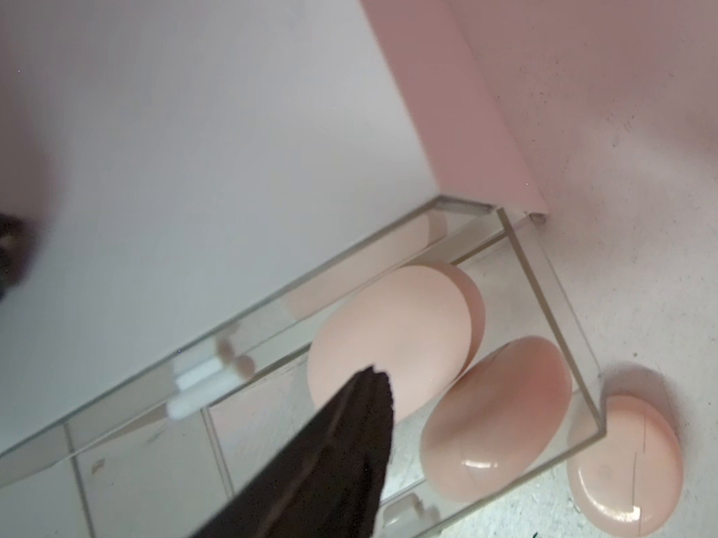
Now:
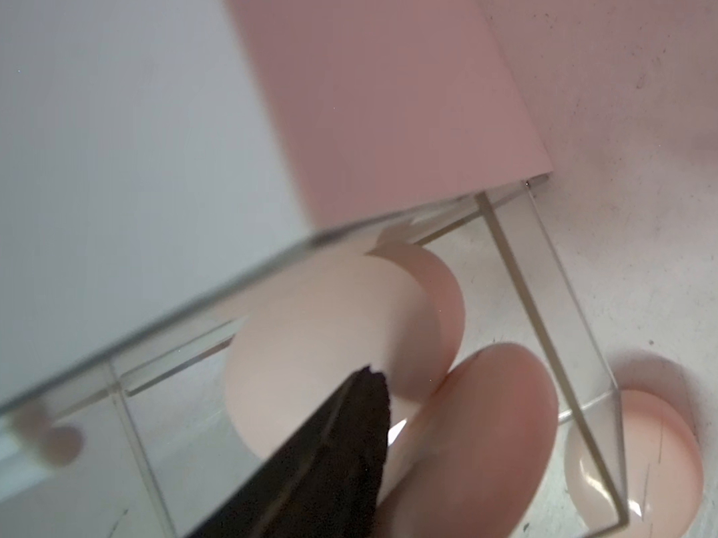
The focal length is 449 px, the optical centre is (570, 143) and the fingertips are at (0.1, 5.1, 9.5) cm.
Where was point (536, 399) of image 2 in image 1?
[552, 378]
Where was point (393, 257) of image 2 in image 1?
[439, 268]
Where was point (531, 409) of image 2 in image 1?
[548, 386]
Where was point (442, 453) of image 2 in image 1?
[472, 424]
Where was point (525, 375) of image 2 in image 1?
[543, 359]
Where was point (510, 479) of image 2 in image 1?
[526, 443]
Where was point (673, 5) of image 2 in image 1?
[637, 82]
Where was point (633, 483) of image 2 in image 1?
[623, 471]
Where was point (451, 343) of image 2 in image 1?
[473, 345]
